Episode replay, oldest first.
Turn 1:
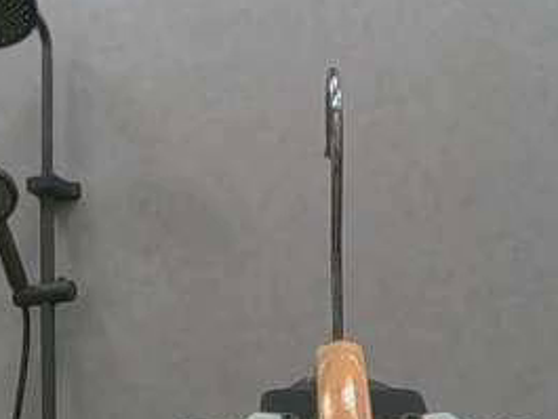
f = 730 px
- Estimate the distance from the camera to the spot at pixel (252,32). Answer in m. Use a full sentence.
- Along the camera's viewing axis, the spot at pixel (252,32) is 1.3 m out.
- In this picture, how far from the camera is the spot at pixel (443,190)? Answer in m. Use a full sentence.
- Looking through the camera, the spot at pixel (443,190) is about 1.1 m away.
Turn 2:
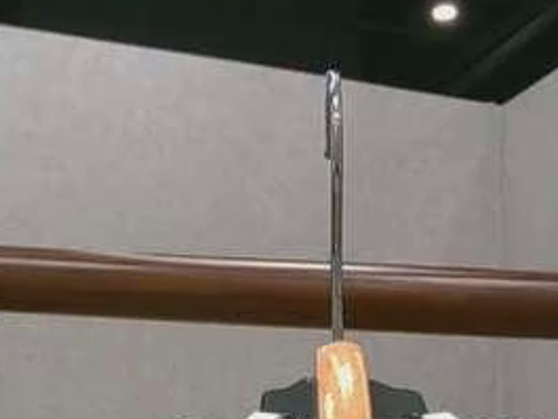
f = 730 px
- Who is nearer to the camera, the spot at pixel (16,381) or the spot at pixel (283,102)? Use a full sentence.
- Of the spot at pixel (16,381) and the spot at pixel (283,102), the one in front from the camera's view is the spot at pixel (16,381).
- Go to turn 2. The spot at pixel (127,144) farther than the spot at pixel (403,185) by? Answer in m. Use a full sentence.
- The depth gap between the spot at pixel (403,185) and the farther spot at pixel (127,144) is 0.4 m.
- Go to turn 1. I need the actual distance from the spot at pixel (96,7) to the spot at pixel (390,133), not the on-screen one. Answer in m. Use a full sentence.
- The distance separating the spot at pixel (96,7) and the spot at pixel (390,133) is roughly 0.6 m.
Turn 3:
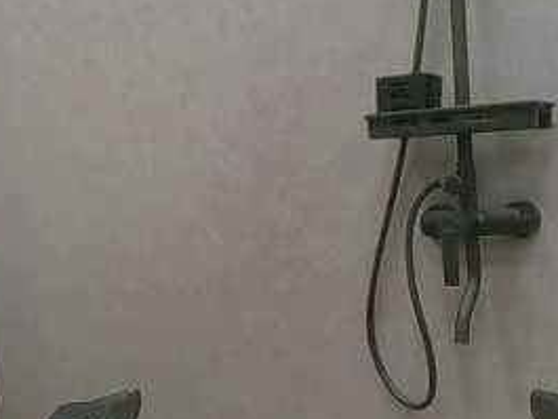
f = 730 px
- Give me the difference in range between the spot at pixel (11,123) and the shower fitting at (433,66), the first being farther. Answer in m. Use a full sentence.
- The difference in camera distance, the spot at pixel (11,123) minus the shower fitting at (433,66), is 0.6 m.
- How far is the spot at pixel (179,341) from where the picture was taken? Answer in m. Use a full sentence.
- The distance from the camera to the spot at pixel (179,341) is 1.5 m.
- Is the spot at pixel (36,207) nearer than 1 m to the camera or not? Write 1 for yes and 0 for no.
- 0
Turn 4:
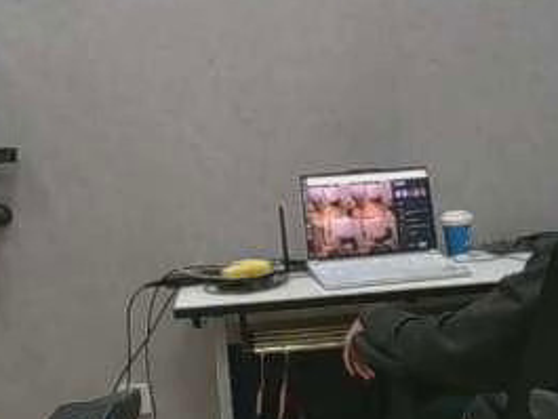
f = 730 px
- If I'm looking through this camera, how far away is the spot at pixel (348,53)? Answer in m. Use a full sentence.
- The range from the camera to the spot at pixel (348,53) is 1.9 m.
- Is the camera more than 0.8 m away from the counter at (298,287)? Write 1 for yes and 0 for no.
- 1
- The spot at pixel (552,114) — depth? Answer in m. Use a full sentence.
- In this image, the depth of the spot at pixel (552,114) is roughly 2.0 m.
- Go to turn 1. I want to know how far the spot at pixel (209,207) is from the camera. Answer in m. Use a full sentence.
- The range from the camera to the spot at pixel (209,207) is 1.2 m.
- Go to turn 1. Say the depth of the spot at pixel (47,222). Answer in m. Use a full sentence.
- The spot at pixel (47,222) is at a depth of 1.2 m.
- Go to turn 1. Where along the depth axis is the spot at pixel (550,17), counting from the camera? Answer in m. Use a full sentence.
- The camera depth at the spot at pixel (550,17) is 1.1 m.
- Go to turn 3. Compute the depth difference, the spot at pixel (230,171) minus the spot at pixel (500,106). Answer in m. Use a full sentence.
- The spot at pixel (230,171) is farther from the camera than the spot at pixel (500,106) by 0.4 m.
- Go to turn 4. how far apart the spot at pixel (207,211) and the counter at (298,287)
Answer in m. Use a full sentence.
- Going straight from the spot at pixel (207,211) to the counter at (298,287) covers 0.4 m.
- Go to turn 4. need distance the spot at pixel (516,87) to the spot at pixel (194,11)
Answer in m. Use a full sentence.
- The real-world distance between the spot at pixel (516,87) and the spot at pixel (194,11) is approximately 0.9 m.
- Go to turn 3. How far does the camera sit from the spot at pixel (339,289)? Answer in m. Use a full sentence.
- Measured from the camera, the spot at pixel (339,289) is 1.3 m away.
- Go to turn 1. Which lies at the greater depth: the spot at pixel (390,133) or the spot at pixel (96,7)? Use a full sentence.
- Given the spot at pixel (390,133) and the spot at pixel (96,7), the farther one from the lens is the spot at pixel (96,7).
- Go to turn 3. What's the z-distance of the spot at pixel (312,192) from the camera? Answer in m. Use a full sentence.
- The photo places the spot at pixel (312,192) at a depth of 1.3 m.
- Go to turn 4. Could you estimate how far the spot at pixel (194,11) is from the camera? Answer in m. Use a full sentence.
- From where the picture was taken, the spot at pixel (194,11) is about 1.9 m away.
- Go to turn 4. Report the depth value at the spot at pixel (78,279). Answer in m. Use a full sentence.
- The depth of the spot at pixel (78,279) is 1.9 m.
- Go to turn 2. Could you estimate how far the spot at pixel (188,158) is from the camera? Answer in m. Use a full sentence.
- The spot at pixel (188,158) is at a depth of 1.7 m.
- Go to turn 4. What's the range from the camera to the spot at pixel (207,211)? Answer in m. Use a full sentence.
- The spot at pixel (207,211) lies at roughly 1.9 m from the camera.
